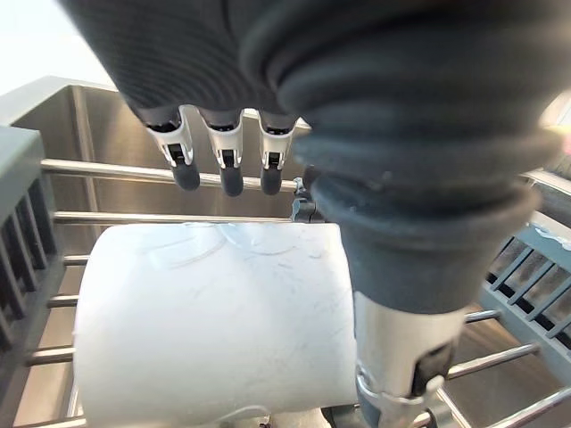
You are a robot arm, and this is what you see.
> Which is nearer to the camera, would you say: point <394, 277> or point <169, 249>?
point <394, 277>
> Locate the plain white cup and estimate the distance from the camera (mm).
<214, 312>, 89 mm
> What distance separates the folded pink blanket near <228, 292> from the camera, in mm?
Not in frame.
> What depth does the camera see point <512, 159> at, in mm?
50
